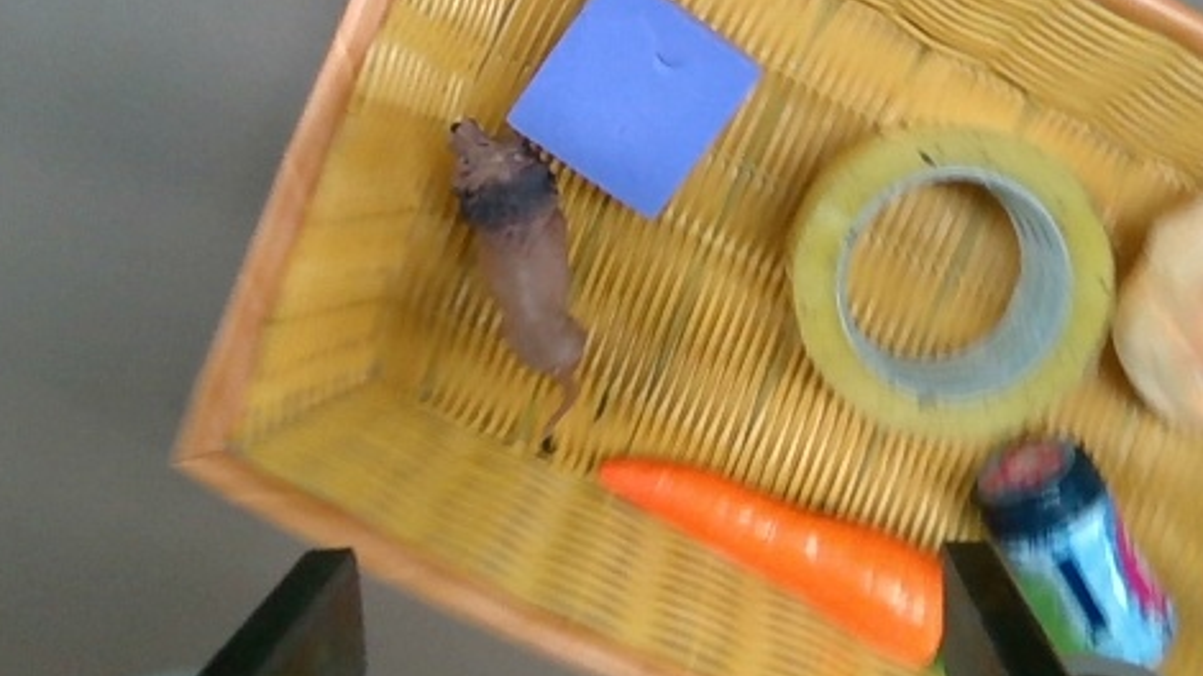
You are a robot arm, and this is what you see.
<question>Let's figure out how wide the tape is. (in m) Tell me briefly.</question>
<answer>Looks like 0.112 metres.</answer>
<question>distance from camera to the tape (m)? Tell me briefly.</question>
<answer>Maybe 0.350 metres.</answer>
